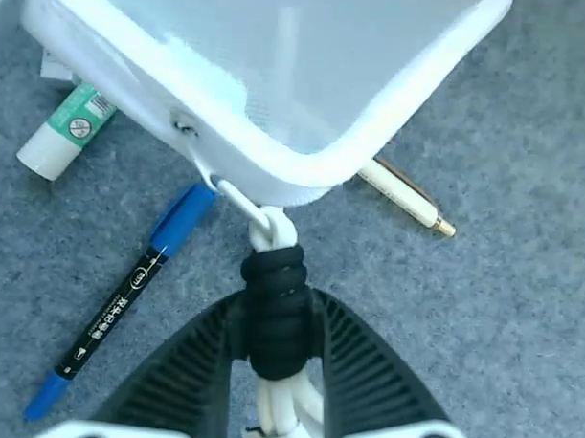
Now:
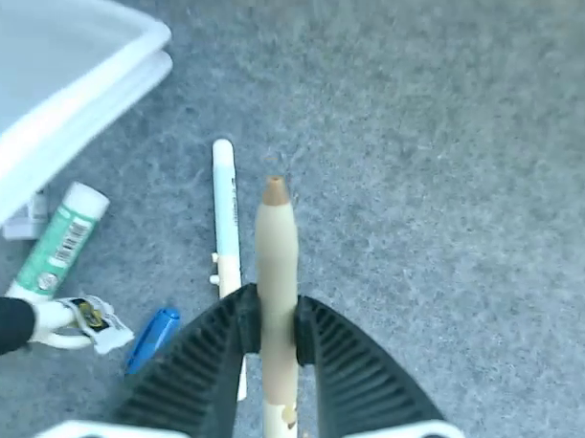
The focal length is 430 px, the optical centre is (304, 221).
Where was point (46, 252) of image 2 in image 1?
[84, 95]
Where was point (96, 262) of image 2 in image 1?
[130, 127]
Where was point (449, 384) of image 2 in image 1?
[488, 314]
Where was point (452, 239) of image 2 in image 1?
[511, 163]
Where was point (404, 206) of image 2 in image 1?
[466, 121]
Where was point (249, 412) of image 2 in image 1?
hidden
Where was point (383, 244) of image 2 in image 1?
[438, 156]
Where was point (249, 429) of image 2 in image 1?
hidden
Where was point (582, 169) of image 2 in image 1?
out of view
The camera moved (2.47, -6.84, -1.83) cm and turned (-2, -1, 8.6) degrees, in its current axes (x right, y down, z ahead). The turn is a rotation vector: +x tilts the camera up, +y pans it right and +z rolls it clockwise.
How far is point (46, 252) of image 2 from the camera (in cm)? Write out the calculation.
Same point in image 1: (84, 95)
Lens distortion: small
Corrected for the turn = (84, 95) rotated by (2, 1, -8.6) degrees = (74, 114)
Disparity in y = 114 - 252 = -138 px
Pixels from centre = 114 - 221 = -107 px
Depth = (focal length × move down - pixels from centre × move ahead) / disparity = (430 × (-6.84) - (-107) × (-1.83)) / (-138) = (-2941.2 - 195.81) / (-138) = -3137.01 / (-138) = 22.7 cm
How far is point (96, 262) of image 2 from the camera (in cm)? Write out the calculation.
Same point in image 1: (130, 127)
Lens distortion: small
Corrected for the turn = (130, 127) rotated by (2, 1, -8.6) degrees = (124, 139)
Disparity in y = 139 - 262 = -123 px
Pixels from centre = 139 - 221 = -82 px
Depth = (focal length × move down - pixels from centre × move ahead) / disparity = (430 × (-6.84) - (-82) × (-1.83)) / (-123) = (-2941.2 - 150.06) / (-123) = -3091.26 / (-123) = 25.1 cm
